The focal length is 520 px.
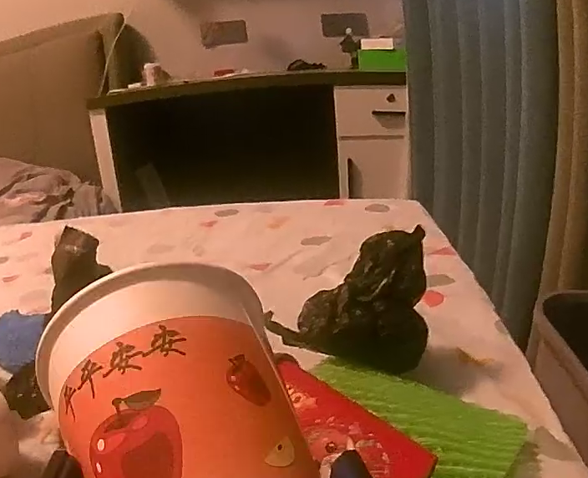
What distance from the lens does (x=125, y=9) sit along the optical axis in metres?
1.844

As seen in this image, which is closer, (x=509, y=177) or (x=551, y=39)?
(x=551, y=39)

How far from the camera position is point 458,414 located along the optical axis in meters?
0.248

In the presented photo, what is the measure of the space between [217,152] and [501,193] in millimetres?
1168

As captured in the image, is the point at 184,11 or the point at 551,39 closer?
the point at 551,39

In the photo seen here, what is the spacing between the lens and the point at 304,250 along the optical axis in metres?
0.543

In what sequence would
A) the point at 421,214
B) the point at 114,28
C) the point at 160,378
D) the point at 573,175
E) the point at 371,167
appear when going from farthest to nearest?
the point at 114,28, the point at 371,167, the point at 421,214, the point at 573,175, the point at 160,378

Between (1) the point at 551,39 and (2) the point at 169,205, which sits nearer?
(1) the point at 551,39

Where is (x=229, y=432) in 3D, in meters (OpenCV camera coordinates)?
(-0.013, 0.040, 0.102)

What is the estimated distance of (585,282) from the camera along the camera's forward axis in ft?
1.617

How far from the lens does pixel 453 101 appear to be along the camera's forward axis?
0.988 metres

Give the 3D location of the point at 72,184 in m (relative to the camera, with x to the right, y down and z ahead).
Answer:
(-0.729, -0.204, 1.620)

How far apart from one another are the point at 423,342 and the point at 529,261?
413 millimetres

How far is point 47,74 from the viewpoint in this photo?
1696 mm

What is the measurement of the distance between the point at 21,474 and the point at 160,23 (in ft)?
6.371

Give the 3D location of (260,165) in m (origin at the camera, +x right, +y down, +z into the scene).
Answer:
(-0.106, -0.242, 1.697)

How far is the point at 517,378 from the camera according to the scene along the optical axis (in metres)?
0.315

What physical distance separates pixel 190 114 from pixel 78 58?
475 mm

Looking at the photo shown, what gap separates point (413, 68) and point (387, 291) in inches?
43.88

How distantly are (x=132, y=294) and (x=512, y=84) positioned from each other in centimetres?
65.6

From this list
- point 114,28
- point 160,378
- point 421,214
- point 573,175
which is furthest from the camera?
point 114,28

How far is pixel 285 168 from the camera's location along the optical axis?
1658mm

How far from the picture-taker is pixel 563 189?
54.0 centimetres
